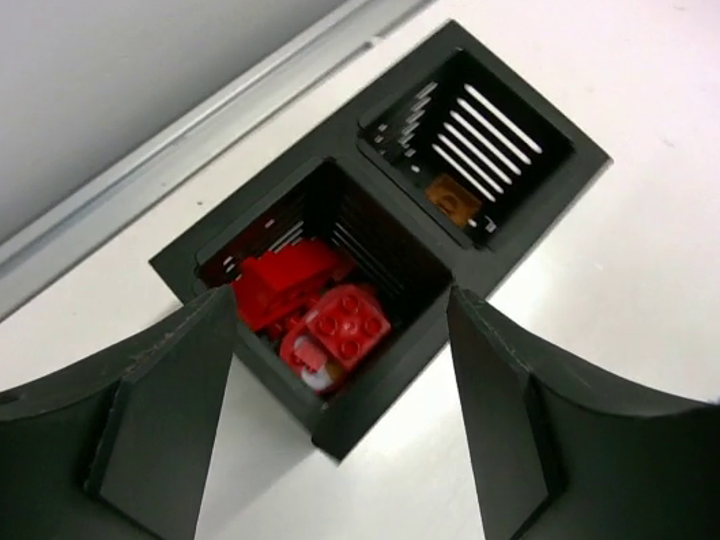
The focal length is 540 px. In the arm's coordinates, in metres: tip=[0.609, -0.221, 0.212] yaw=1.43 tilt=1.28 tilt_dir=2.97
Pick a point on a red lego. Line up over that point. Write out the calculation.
Red lego: pixel (278, 283)
Where the gripper would land: (324, 376)
Offset right in the image ≈ -0.023 m
Offset up in the image ≈ 0.036 m
Image right, in the arm's axes = (cos(yaw), sin(yaw)) = (cos(1.43), sin(1.43)) = (0.140, 0.990)
Image up, in the arm's axes = (-sin(yaw), cos(yaw)) = (-0.990, 0.140)
Move = offset right × image right + offset up × image up = -0.023 × (0.140, 0.990) + 0.036 × (-0.990, 0.140) = (-0.039, -0.018) m
New position = tip + move = (0.609, -0.221) + (-0.039, -0.018) = (0.570, -0.239) m
Length of the move = √((-0.039)² + (-0.018)²) = 0.043 m
Already lined up (within 0.02 m)? 0.043 ≥ 0.02, so no
